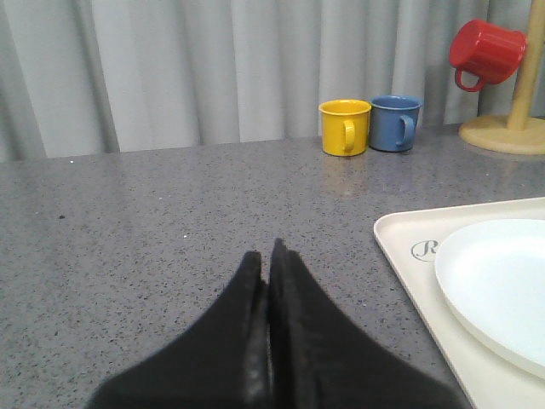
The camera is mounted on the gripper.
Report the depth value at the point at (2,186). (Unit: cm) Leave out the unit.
60.1

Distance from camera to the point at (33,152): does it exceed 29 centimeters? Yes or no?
yes

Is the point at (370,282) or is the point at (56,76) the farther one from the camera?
point at (56,76)

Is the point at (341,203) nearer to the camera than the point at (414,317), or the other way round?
point at (414,317)

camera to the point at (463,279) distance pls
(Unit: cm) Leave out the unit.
36.1

